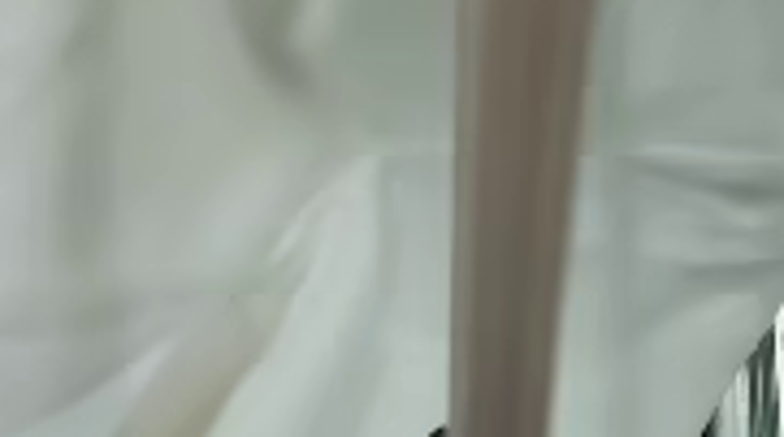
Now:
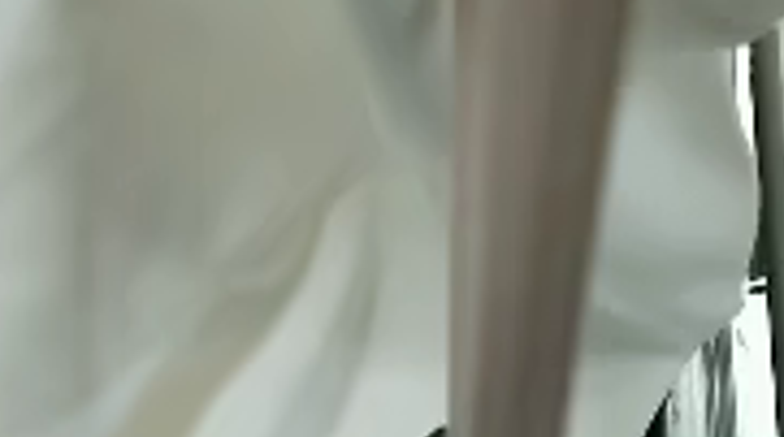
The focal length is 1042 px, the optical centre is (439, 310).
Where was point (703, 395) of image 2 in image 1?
[747, 400]
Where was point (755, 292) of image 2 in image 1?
out of view
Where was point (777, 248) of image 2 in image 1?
out of view
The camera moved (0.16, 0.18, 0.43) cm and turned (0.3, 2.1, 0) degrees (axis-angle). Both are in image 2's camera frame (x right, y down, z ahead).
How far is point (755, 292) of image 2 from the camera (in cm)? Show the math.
Match in image 1: out of view, so can't triangulate
Depth ~ 32.4 cm
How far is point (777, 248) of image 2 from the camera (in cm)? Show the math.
Match in image 1: out of view, so can't triangulate
Depth ~ 32.8 cm
